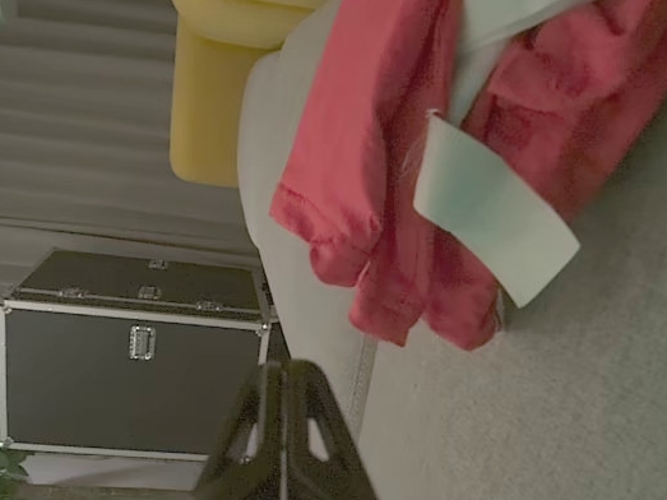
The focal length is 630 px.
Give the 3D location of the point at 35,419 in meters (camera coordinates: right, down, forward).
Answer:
(-1.350, 0.758, 2.675)

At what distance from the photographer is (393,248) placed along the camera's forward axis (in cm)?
21.6

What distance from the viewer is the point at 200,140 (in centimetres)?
278.5

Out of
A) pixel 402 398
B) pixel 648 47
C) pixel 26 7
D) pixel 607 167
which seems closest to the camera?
pixel 648 47

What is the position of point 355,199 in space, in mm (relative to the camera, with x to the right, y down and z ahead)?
(7, -16, 214)

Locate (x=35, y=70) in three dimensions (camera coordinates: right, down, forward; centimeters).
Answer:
(-161.2, -96.7, 341.0)

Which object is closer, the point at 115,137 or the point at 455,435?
the point at 455,435

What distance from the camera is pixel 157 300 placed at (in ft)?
9.32

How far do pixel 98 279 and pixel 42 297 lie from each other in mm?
371

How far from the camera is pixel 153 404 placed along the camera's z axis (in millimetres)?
2754

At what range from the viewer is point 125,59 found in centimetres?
346.9

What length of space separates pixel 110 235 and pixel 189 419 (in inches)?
53.91

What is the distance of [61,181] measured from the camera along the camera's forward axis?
354.3cm

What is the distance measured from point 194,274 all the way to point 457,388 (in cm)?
315.2

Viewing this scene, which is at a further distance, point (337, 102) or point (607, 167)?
point (337, 102)

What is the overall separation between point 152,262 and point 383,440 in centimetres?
329.0

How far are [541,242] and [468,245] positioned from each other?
0.074 ft

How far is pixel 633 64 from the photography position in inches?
6.17

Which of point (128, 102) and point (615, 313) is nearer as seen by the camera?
point (615, 313)

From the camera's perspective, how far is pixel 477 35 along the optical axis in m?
0.19

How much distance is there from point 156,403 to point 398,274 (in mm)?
2759

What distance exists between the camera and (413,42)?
189 mm

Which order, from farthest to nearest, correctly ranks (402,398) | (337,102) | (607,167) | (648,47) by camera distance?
(402,398) > (337,102) > (607,167) > (648,47)
